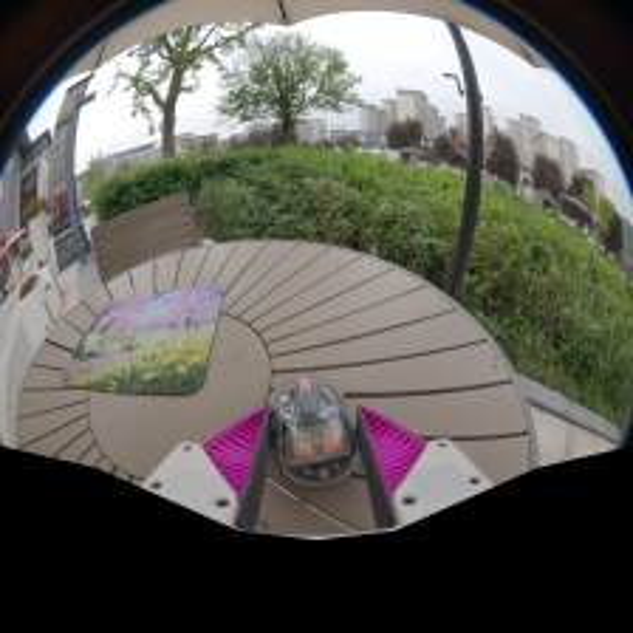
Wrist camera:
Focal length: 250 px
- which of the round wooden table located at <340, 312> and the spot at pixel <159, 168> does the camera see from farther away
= spot at pixel <159, 168>
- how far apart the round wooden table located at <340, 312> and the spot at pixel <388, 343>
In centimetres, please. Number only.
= 8.3
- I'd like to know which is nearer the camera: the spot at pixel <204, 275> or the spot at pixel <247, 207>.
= spot at pixel <204, 275>
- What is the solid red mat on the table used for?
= The mat isn't solid red; it has a picture of yellow flowers and pink blossoms, and nothing shows its use.
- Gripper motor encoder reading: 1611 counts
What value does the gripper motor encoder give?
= The gripper motor encoder reads 1611 counts.
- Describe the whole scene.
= A round, slatted outdoor table holds a colourful mat with a flower scene and a transparent-shelled mouse between two gripper fingers. A slatted chair stands at the far side of the table, with a green hedge and a dark pole beyond it. Trees and tall buildings rise in the background under a pale, overcast sky.
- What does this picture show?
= A gripper with magenta-lined fingers is positioned around a computer mouse with a see-through shell on a round slatted table outdoors.
